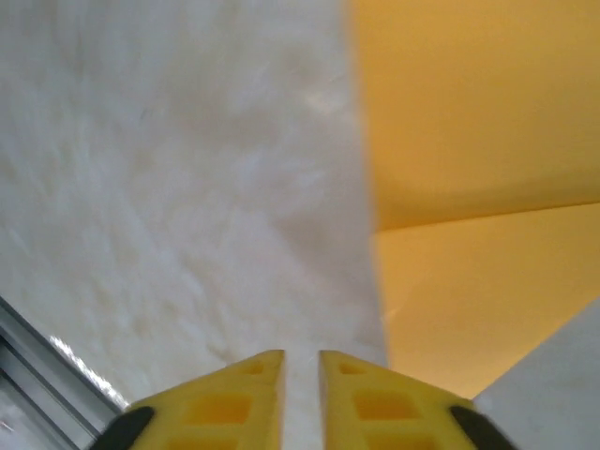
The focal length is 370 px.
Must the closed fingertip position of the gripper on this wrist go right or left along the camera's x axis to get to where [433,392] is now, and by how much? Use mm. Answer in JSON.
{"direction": "right", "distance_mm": 24}

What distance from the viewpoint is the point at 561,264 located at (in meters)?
0.117

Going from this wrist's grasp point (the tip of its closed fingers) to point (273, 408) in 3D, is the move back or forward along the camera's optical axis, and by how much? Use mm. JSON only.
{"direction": "back", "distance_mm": 30}

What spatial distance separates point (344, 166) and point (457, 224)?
4.7 centimetres

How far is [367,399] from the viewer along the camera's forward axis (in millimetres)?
71

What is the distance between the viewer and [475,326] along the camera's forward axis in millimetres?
131

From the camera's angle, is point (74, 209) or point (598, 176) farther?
point (74, 209)

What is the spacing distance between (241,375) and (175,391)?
1.3 centimetres

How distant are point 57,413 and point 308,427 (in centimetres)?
20.8

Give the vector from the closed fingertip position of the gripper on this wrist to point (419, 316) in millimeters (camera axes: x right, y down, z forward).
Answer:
(45, -2, 46)

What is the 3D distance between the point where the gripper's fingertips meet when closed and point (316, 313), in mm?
66

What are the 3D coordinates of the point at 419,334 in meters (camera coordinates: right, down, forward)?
(0.046, 0.040, 0.141)

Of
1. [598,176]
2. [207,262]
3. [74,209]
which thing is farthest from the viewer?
[74,209]

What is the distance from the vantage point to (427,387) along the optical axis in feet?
0.230

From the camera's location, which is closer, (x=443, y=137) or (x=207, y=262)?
(x=443, y=137)

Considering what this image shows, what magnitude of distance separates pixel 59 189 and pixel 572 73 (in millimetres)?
257

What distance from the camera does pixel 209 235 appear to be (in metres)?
0.178

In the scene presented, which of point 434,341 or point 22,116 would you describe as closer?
point 434,341

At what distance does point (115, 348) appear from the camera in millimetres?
224

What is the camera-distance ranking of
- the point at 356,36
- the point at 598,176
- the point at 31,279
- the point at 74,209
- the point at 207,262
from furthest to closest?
the point at 31,279 → the point at 74,209 → the point at 207,262 → the point at 356,36 → the point at 598,176

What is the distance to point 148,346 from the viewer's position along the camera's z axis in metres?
0.210

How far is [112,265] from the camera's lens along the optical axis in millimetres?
213

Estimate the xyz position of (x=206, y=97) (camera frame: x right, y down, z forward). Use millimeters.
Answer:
(-42, -60, 166)

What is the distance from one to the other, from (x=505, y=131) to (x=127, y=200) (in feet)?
0.590

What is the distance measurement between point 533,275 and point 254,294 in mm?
112

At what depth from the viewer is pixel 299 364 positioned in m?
0.167

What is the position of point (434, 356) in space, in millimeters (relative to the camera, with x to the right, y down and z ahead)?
(51, 49, 139)
